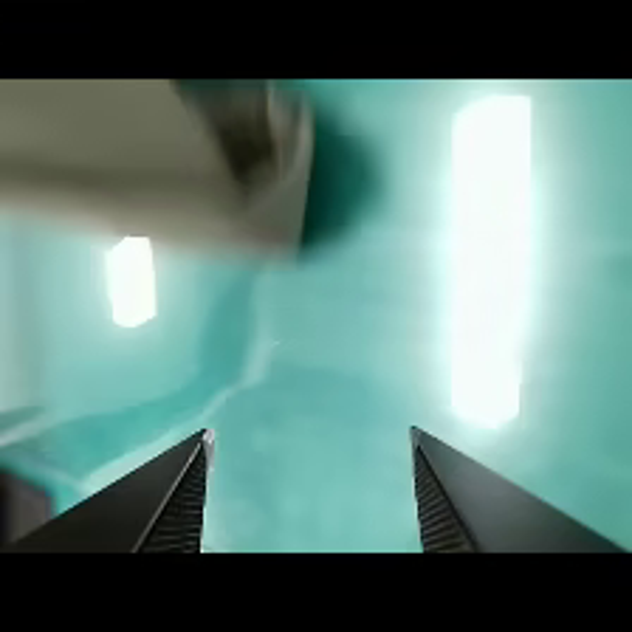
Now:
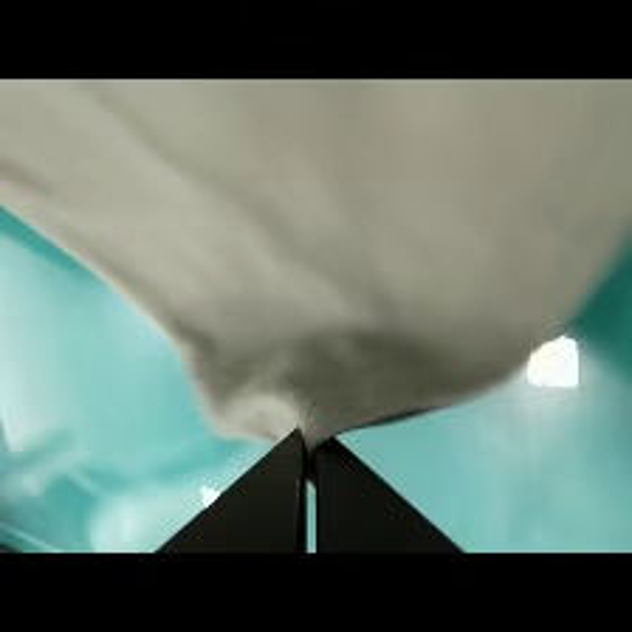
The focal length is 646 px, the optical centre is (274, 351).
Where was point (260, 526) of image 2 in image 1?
on the gripper
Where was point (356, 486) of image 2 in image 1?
on the gripper
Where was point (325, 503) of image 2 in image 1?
on the gripper
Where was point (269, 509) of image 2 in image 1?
on the gripper
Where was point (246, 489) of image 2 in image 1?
on the gripper
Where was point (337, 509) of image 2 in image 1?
on the gripper
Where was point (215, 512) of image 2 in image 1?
on the gripper
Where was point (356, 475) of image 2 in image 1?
on the gripper
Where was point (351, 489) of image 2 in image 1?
on the gripper
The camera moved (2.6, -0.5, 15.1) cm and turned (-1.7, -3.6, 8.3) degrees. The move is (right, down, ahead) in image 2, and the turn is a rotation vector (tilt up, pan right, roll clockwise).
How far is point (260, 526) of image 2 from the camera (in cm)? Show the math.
In image 1: it moves with the camera, so can't triangulate
Depth ~ 11.2 cm
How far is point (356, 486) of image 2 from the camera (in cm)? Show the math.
In image 1: it moves with the camera, so can't triangulate
Depth ~ 12.8 cm
